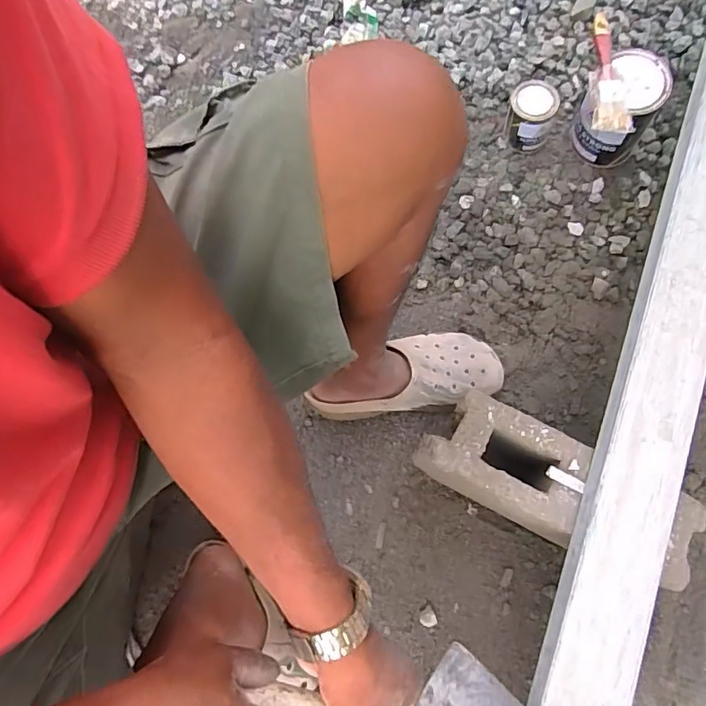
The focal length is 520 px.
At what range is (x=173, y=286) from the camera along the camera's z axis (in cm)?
27.4

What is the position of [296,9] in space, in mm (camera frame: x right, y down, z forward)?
(-100, -642, 1002)

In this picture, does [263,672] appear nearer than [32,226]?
No

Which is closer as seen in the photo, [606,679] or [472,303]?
[606,679]

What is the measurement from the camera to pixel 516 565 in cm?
67.3

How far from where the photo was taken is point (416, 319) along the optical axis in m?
0.803

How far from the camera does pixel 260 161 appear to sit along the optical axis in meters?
0.357

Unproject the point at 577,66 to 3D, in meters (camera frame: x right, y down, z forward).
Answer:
(0.392, -0.497, 0.877)

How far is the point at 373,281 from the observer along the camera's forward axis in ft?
1.582

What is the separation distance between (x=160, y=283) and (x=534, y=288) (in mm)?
655

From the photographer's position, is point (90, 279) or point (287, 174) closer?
point (90, 279)

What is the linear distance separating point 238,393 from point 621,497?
1.285 feet

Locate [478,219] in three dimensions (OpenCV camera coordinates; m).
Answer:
(0.203, -0.213, 0.820)

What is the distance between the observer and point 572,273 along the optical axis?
2.611ft

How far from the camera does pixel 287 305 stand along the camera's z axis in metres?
0.417

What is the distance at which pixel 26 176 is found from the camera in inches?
7.35

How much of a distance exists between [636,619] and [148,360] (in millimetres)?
475

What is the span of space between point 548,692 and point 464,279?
0.565 m

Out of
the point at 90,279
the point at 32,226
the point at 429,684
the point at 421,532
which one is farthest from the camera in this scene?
the point at 421,532

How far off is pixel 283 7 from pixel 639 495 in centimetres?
103.0

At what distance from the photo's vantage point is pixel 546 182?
2.705 ft

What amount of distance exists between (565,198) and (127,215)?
2.495ft

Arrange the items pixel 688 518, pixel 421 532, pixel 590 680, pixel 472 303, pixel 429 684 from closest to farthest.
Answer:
pixel 429 684 < pixel 590 680 < pixel 688 518 < pixel 421 532 < pixel 472 303
